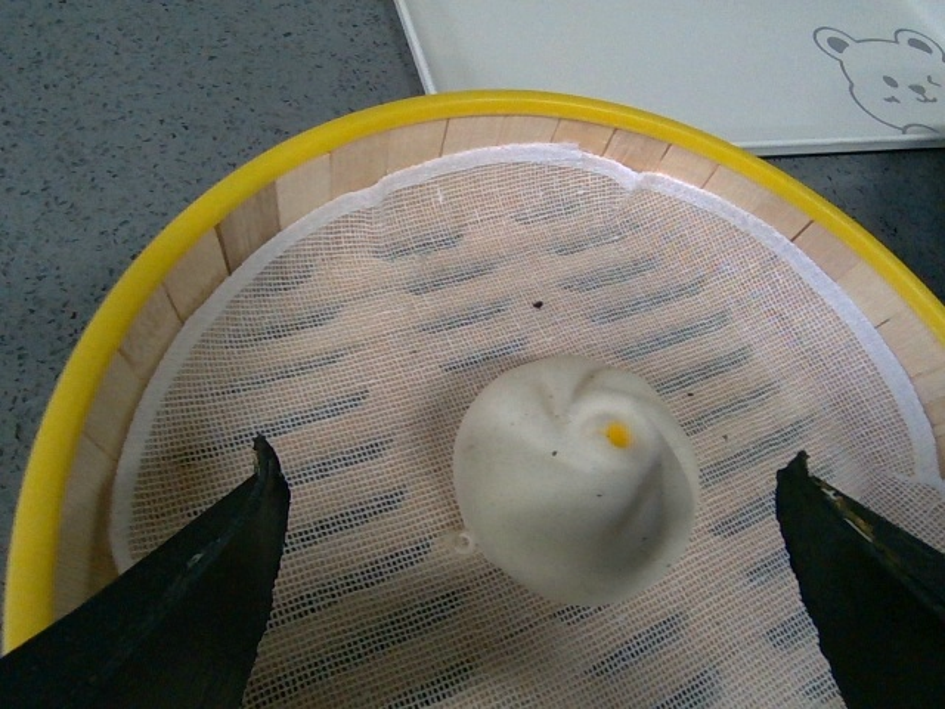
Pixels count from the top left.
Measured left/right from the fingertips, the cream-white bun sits 12 millimeters to the right.
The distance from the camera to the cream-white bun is 117 millimeters.
